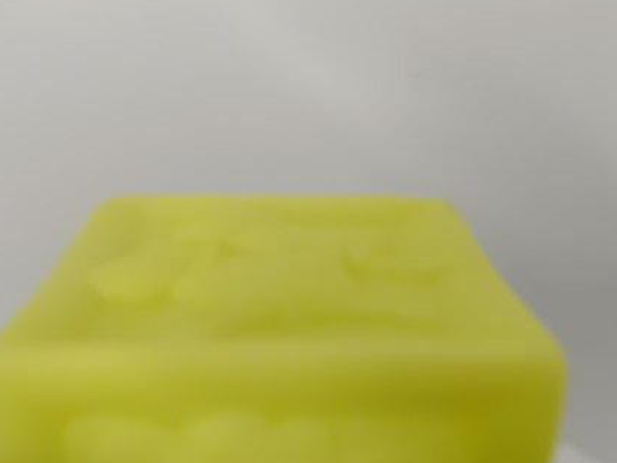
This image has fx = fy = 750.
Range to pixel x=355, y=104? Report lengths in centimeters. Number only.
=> 26.6
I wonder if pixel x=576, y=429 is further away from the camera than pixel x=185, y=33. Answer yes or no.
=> Yes
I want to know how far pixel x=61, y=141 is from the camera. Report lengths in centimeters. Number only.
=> 26.4
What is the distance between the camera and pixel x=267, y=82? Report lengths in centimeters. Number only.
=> 26.1
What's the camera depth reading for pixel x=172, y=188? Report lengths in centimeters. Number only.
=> 27.2
